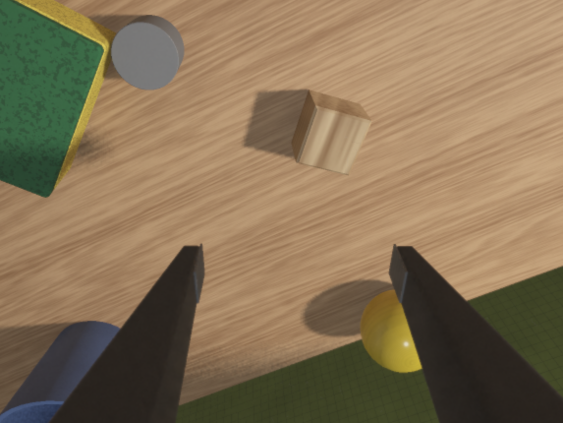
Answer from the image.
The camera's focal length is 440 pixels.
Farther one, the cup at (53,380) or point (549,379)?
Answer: point (549,379)
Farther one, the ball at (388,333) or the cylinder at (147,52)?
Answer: the ball
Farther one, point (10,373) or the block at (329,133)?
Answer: point (10,373)
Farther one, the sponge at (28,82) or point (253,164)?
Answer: point (253,164)
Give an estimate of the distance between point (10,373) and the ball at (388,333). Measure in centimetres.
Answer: about 29.8 centimetres
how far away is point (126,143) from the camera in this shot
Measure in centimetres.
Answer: about 25.8 centimetres
